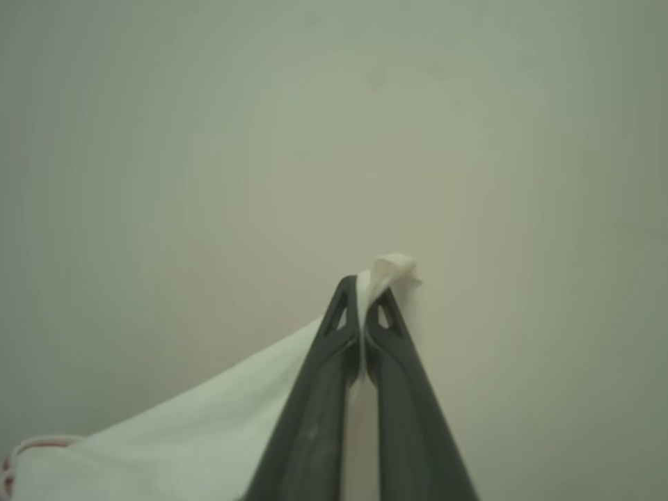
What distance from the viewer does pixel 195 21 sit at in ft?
1.026

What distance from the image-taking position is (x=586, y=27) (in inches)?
8.48

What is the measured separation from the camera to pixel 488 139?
0.269 metres

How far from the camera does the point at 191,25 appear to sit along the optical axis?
31.3 centimetres

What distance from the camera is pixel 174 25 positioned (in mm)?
317

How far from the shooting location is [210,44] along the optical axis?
30.9 cm

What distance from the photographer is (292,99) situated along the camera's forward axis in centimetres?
28.8
